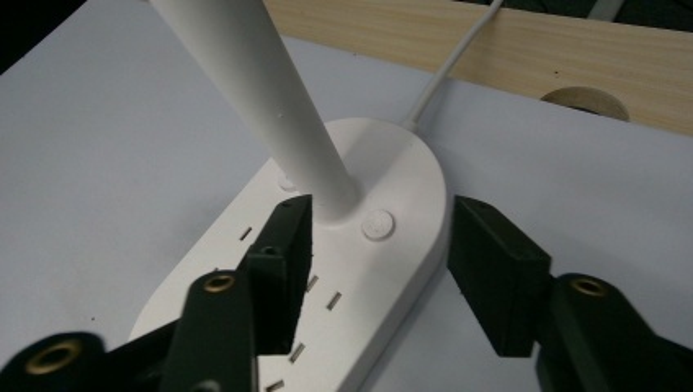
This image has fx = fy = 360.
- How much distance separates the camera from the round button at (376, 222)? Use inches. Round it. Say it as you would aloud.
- six inches
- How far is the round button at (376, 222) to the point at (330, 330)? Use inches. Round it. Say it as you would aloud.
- two inches
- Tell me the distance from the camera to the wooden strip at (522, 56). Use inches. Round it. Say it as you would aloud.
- nine inches
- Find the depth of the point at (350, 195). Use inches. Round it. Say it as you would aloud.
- six inches
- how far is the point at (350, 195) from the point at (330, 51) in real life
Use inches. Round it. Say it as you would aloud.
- six inches
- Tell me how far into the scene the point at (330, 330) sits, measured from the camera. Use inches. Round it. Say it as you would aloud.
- five inches
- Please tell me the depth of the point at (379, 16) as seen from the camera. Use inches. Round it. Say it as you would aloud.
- twelve inches
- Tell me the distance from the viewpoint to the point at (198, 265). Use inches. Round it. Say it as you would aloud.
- seven inches
